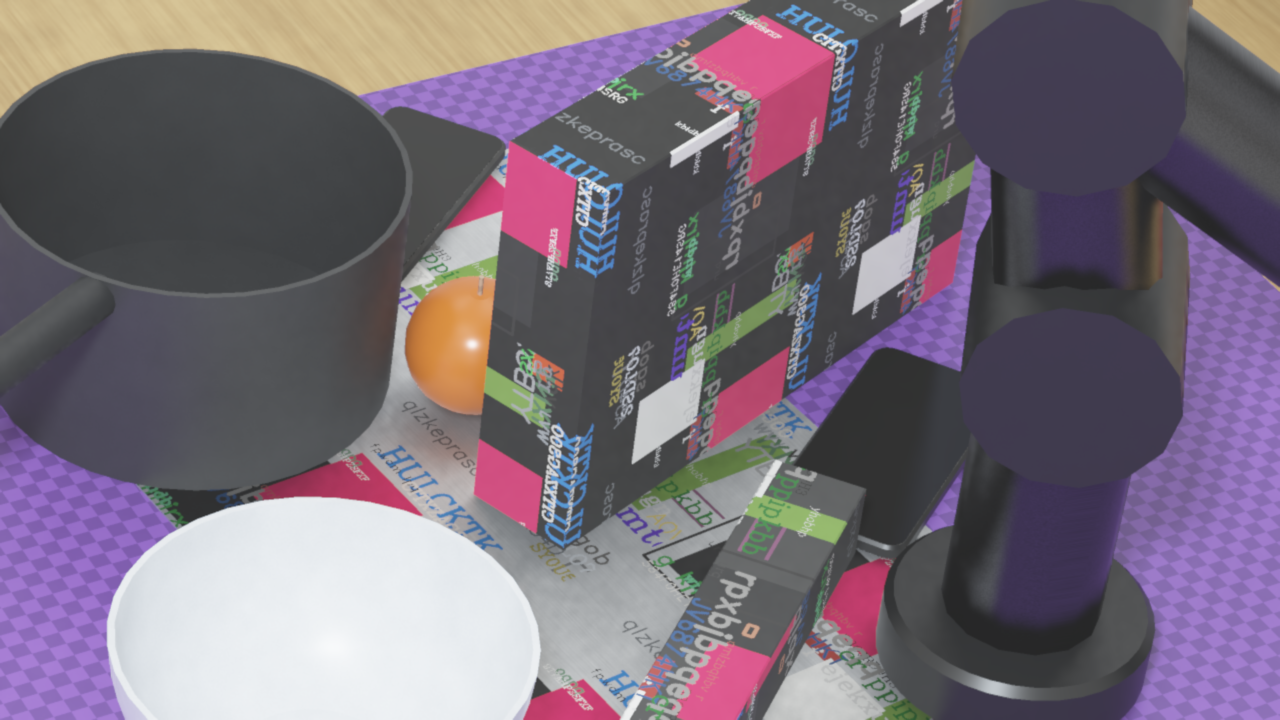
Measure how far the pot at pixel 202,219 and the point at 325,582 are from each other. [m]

0.31m

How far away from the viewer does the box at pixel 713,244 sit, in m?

1.99m

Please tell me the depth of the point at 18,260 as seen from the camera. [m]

1.98m

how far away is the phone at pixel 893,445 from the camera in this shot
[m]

2.09m

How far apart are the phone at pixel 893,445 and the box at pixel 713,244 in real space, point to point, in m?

0.16m

